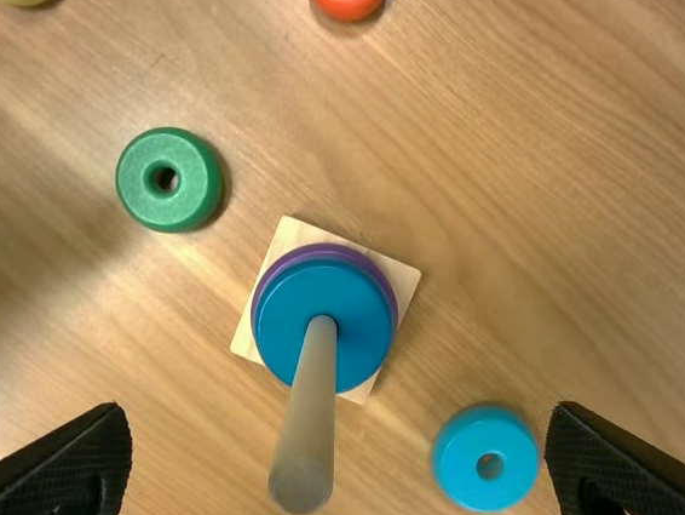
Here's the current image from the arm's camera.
**I need to know: is the peg at (303,431) over 0.31 meters from the camera?**
no

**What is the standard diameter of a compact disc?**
12 centimetres

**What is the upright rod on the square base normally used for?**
Holding stacked rings

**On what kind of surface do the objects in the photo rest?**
A brown wood-grain surface

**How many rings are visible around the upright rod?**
Two rings are visible around the upright rod.

